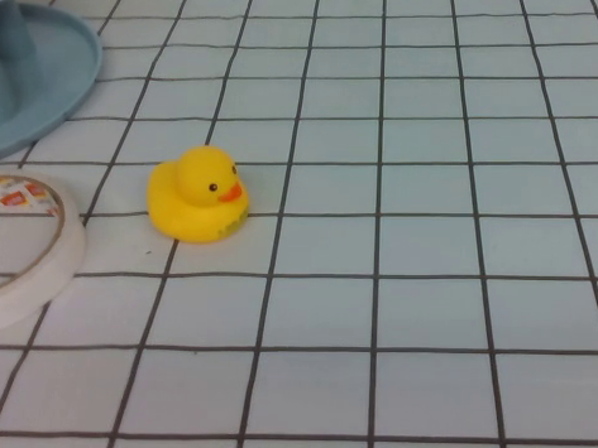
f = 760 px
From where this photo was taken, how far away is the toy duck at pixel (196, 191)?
29.9 cm.
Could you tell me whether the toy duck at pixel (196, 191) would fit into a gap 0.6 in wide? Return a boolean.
False
